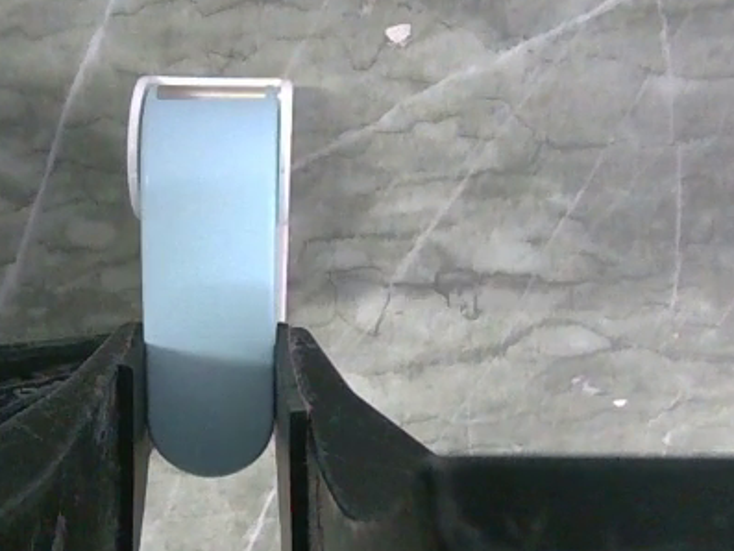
Find the distance between point (592,344) and the camera. Give it in centimetres.
18.0 centimetres.
depth from camera for point (688,93)
Give it in centimetres.
15.7 centimetres.
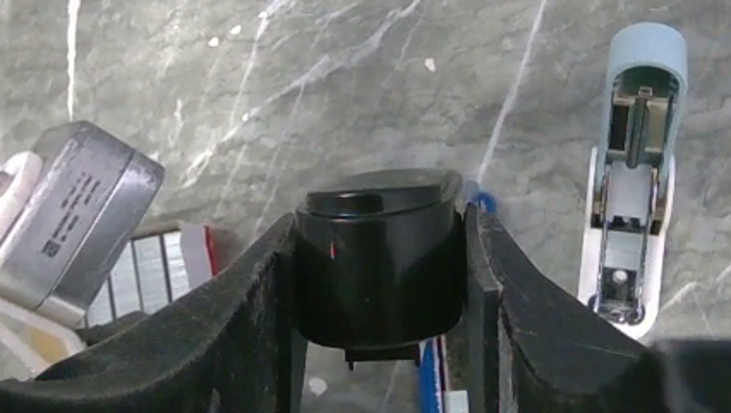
Find the distance between point (263,341) and the camera. Give it in centimetres.
10.6 centimetres.
depth from camera for point (100,41)
Give it in centimetres.
32.9 centimetres.
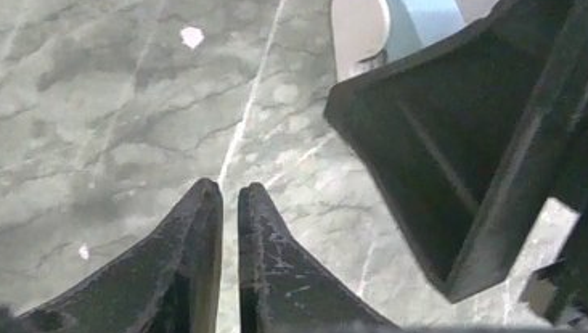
Find the distance between point (535,140) and the camera. Give it in centimetres.
14.1 centimetres.
depth from camera for point (453,137)
Give it in centimetres.
17.2 centimetres.
